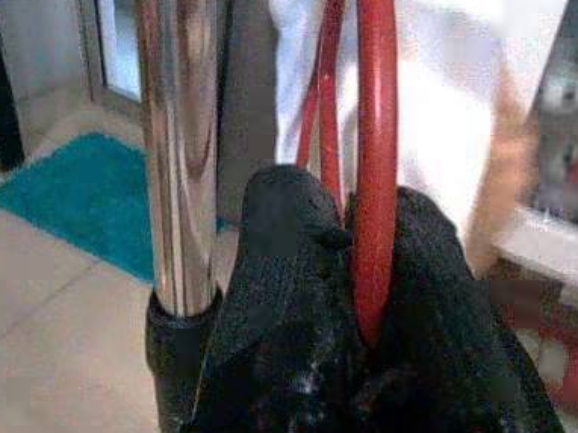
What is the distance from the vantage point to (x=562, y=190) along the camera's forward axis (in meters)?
0.685

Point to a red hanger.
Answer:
(376, 143)

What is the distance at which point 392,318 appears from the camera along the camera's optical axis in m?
0.064

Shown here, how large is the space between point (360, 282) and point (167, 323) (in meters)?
0.237

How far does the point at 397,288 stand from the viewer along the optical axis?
0.217 ft

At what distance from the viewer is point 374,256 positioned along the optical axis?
65 millimetres

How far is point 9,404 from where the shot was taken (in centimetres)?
101.8

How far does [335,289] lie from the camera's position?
0.211ft

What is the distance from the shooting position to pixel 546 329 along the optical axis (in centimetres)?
87.3

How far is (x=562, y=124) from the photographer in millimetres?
646

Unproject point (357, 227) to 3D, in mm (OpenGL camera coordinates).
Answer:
(7, -1, -66)

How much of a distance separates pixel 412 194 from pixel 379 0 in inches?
1.02

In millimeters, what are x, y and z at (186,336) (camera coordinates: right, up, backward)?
(-47, -55, -293)
